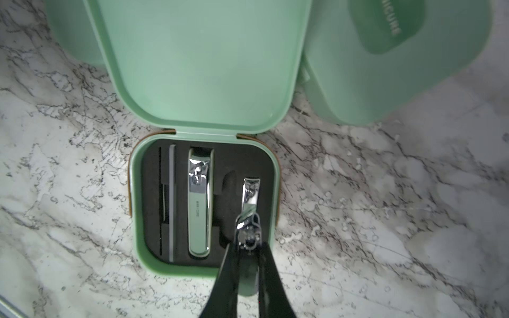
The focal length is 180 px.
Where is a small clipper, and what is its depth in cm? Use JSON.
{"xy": [200, 161], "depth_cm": 12.5}
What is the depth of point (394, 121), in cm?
14.3
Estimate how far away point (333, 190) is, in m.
0.151
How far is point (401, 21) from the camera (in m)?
0.108
